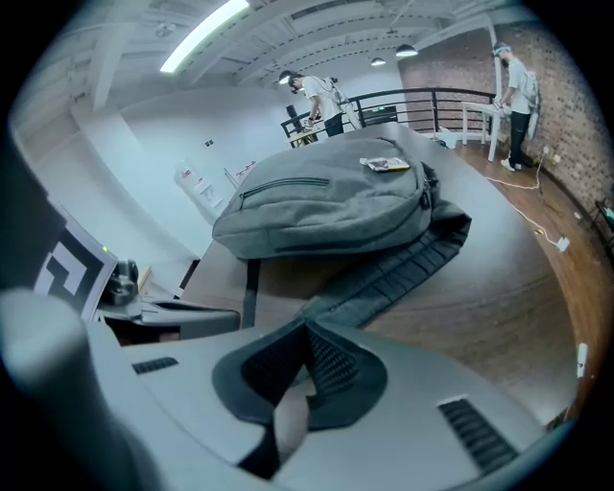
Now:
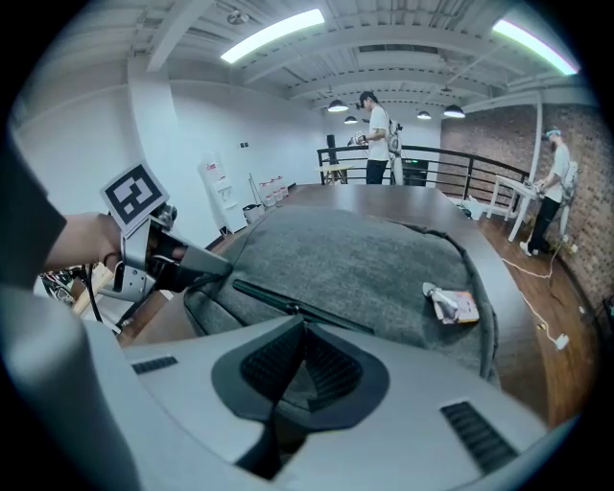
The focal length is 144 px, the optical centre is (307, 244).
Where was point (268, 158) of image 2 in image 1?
[236, 147]
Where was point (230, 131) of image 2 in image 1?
[192, 135]
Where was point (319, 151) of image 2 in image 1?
[284, 125]
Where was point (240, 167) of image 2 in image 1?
[213, 164]
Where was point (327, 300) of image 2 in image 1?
[298, 173]
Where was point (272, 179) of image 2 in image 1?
[247, 166]
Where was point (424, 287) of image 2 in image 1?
[360, 159]
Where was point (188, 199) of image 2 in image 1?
[176, 211]
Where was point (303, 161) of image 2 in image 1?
[271, 139]
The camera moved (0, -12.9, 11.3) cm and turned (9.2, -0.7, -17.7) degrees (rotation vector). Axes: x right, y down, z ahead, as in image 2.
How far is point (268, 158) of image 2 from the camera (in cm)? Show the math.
Match in image 1: (236, 147)
Lens distortion: too large to triangulate
Depth by eye ≈ 293.0 cm
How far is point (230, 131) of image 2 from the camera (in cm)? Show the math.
Match in image 1: (192, 135)
Lens distortion: too large to triangulate
Depth by eye ≈ 206.7 cm
